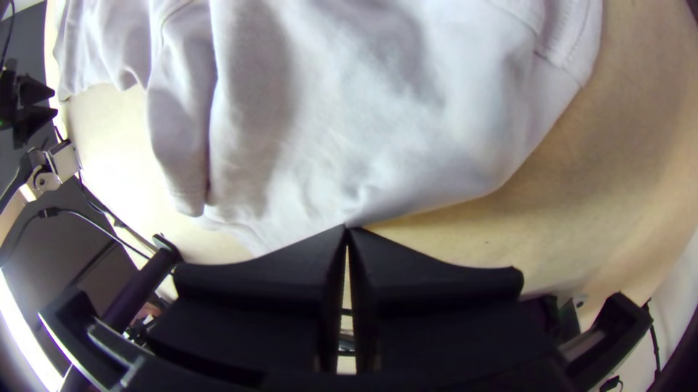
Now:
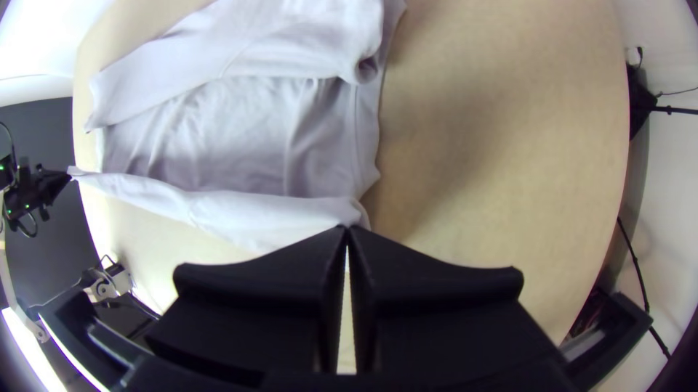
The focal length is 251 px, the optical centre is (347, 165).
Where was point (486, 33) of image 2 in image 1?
out of view
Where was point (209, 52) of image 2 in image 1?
out of view
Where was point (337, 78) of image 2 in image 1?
out of view
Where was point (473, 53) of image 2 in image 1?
out of view
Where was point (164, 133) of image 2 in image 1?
out of view
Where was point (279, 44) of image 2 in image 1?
out of view
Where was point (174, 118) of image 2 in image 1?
out of view
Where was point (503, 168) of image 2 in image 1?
out of view
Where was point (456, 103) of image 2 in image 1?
out of view
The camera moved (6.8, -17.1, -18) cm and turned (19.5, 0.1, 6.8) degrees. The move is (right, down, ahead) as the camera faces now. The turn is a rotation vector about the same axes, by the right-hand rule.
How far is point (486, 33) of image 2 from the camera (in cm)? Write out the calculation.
Same point in image 1: out of view, so can't triangulate
Depth ≈ 17.3 cm
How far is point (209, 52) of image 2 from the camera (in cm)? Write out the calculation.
Same point in image 1: out of view, so can't triangulate
Depth ≈ 20.7 cm
